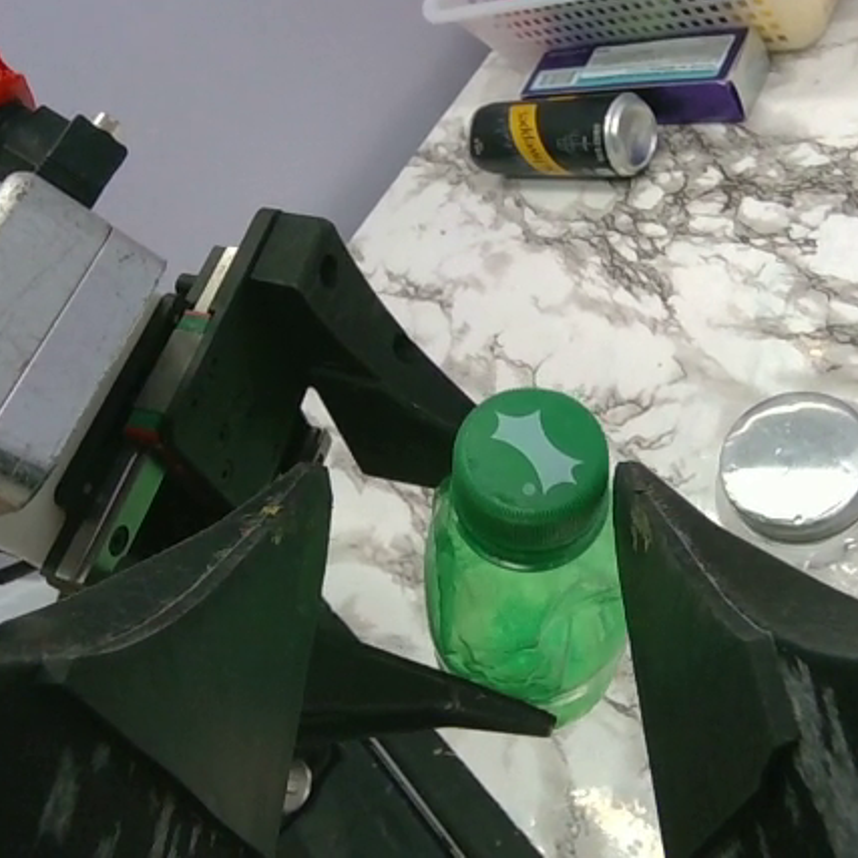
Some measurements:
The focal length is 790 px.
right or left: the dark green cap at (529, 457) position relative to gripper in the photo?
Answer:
right
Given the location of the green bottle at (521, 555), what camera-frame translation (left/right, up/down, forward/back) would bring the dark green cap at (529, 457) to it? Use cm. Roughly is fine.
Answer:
left: 0, then down: 2, then forward: 1
